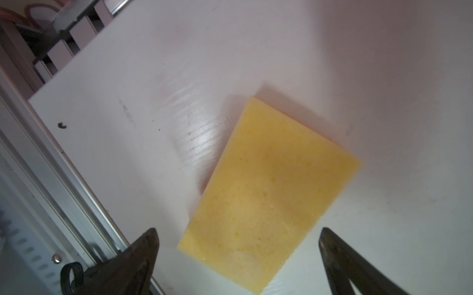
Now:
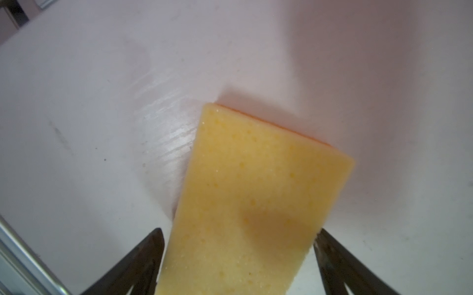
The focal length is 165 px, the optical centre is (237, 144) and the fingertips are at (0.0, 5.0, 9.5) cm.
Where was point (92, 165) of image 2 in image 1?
[149, 136]
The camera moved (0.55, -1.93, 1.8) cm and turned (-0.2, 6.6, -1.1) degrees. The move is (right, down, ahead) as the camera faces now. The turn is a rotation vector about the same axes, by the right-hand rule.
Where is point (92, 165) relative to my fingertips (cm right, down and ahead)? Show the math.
Match in image 1: (149, 136)
Lens distortion: small
Without the rotation = (149, 136) rotated by (0.2, -6.6, 1.1) degrees = (123, 133)
Parallax in y = 133 - 165 = -32 px
Pixels from centre = 133 - 144 = -11 px
Depth = (focal length * move down - pixels from centre * move ahead) / parallax = (165 * (-1.93) - (-11) * 1.8) / (-32) = (-318.45 - (-19.8)) / (-32) = -298.65 / (-32) = 9.3 cm
Right of the camera = (x - centre x) * depth / focal length = (92 - 237) * 9.3 / 165 = -8.2 cm
Down from the camera = (y - centre y) * depth / focal length = (165 - 144) * 9.3 / 165 = 1.2 cm
From the fingertips = (right, down, depth) - fingertips = (-8.2, 1.2, 9.3) - (0.0, 5.0, 9.5) = (-8.2, -3.8, -0.2) cm
Between the fingers? no
